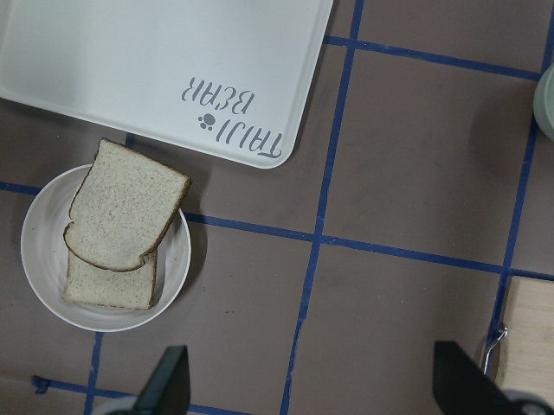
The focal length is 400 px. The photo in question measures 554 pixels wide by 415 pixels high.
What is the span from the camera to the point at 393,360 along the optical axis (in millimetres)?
503

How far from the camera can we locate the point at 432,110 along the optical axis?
48.6 cm

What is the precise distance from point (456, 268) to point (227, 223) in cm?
28.8

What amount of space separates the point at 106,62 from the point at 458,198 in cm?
45.5

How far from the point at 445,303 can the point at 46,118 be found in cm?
53.9

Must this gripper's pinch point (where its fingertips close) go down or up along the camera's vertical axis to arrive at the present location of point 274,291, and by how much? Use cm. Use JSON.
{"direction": "down", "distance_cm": 4.7}

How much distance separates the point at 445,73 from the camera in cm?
48.3

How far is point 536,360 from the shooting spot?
0.48 m

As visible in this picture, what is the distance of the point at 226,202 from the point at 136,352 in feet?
0.72

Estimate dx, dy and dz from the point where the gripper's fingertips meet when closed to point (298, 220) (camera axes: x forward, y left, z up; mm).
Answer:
(333, -12, 41)

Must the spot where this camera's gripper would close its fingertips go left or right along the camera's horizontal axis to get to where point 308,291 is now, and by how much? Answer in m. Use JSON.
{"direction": "right", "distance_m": 0.025}

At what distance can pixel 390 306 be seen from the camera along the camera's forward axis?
1.638ft

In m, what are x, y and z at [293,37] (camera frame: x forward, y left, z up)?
(0.479, -0.018, 0.203)

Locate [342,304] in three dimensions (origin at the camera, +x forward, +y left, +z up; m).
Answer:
(0.499, -0.079, -0.121)

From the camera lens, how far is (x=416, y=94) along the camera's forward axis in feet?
1.59

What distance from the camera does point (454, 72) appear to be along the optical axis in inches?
19.03

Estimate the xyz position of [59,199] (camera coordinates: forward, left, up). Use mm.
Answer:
(478, 261, 10)

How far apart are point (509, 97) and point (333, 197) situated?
24.4 centimetres

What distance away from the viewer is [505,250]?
495 mm

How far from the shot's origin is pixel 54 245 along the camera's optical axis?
491mm

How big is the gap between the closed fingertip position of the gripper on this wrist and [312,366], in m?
0.37

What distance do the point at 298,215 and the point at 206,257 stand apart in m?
0.12
